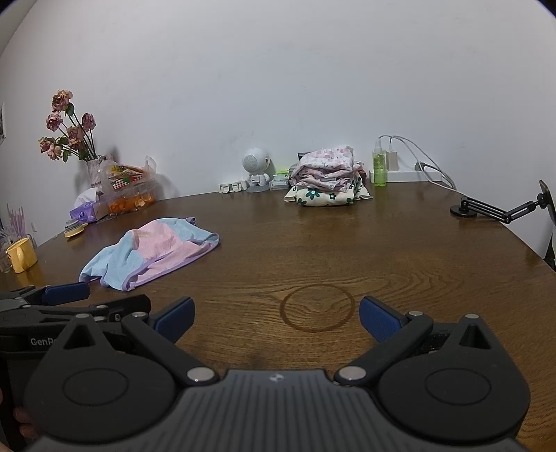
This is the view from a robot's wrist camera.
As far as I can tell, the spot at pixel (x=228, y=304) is 28.8 centimetres from the camera.
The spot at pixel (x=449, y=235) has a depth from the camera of 34.7 centimetres.
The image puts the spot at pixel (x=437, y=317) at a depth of 20.8 centimetres.
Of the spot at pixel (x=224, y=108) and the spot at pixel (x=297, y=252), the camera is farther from the spot at pixel (x=224, y=108).
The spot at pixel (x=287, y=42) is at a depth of 62.1 centimetres.
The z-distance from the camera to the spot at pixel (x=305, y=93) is 68.3 centimetres.
